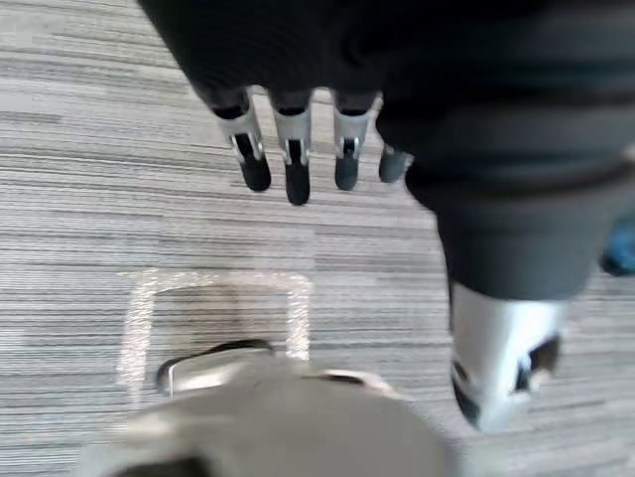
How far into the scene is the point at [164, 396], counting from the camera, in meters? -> about 0.48 m
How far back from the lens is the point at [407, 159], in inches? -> about 6 in
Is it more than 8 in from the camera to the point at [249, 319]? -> yes
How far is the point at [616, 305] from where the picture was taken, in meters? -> about 0.74 m
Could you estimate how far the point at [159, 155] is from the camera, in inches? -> about 22 in
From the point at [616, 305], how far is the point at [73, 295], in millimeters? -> about 1158 mm
